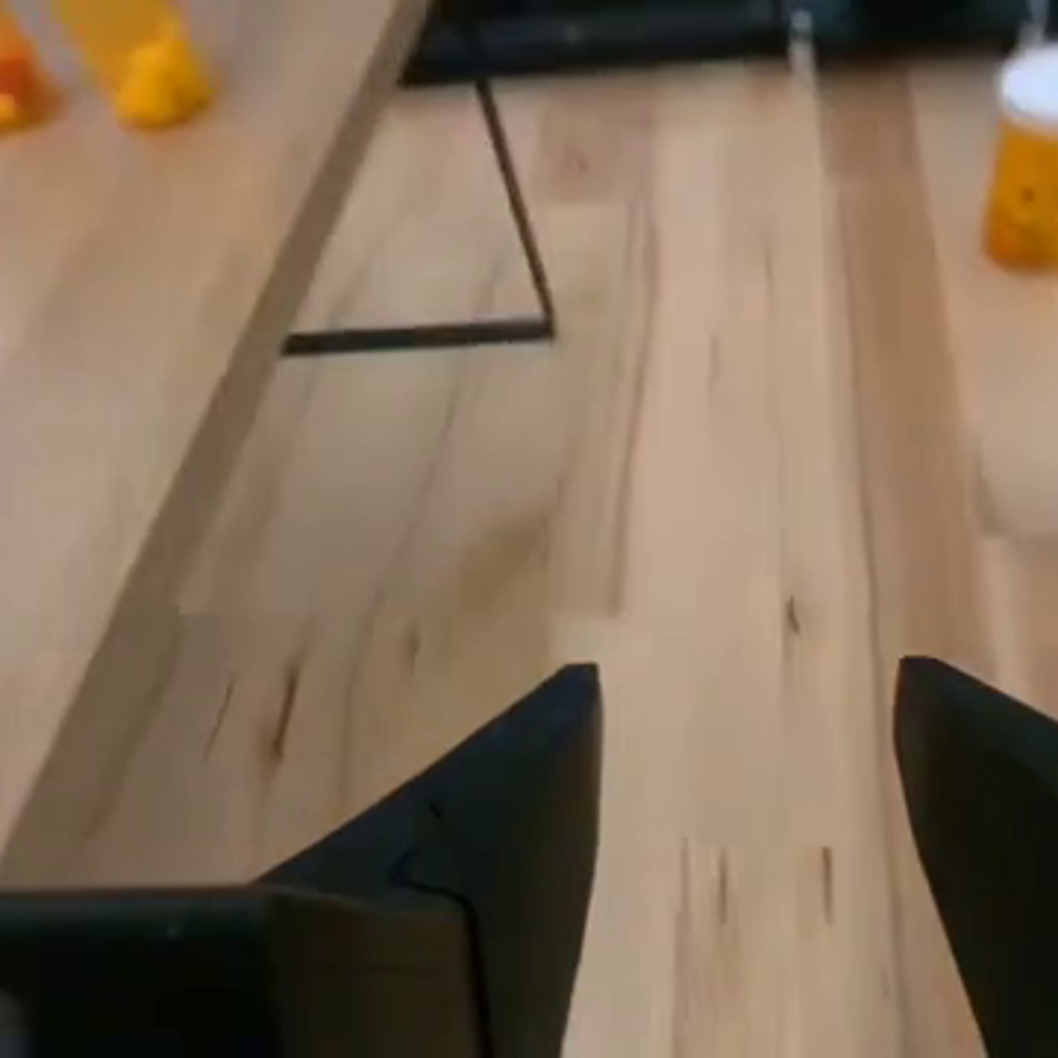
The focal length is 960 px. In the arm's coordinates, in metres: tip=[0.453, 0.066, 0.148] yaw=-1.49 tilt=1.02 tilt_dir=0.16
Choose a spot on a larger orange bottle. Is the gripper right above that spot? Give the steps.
Larger orange bottle: pixel (1056, 148)
Going straight down, the gripper lands at: (782, 1004)
Gap right in the image ~ 0.116 m
Gap up in the image ~ 0.252 m
Image right, in the arm's axes = (cos(yaw), sin(yaw)) = (cos(-1.49), sin(-1.49)) = (0.081, -0.997)
Image up, in the arm's axes = (-sin(yaw), cos(yaw)) = (0.997, 0.081)
Move = gap right * image right + gap up * image up = 0.116 * (0.081, -0.997) + 0.252 * (0.997, 0.081) = (0.261, -0.095) m
New position = tip + move = (0.453, 0.066) + (0.261, -0.095) = (0.714, -0.029) m
Distance to move = sqrt(0.261**2 + (-0.095)**2) = 0.278 m
Lined up (within 0.02 m)? 0.278 >= 0.02, so no
